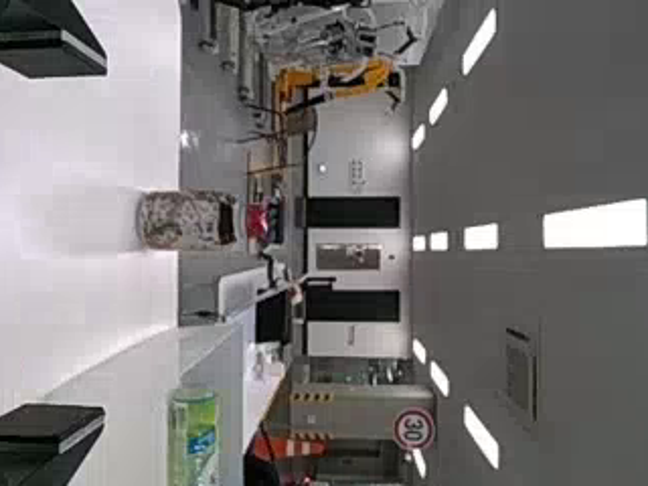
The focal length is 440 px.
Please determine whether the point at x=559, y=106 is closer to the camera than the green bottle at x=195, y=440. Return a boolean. False
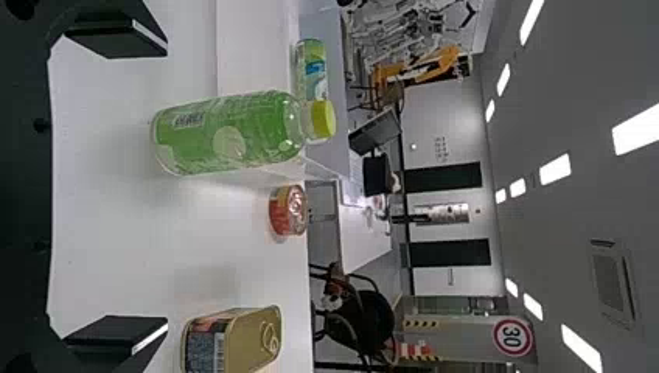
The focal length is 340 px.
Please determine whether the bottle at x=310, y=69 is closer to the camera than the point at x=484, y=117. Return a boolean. True
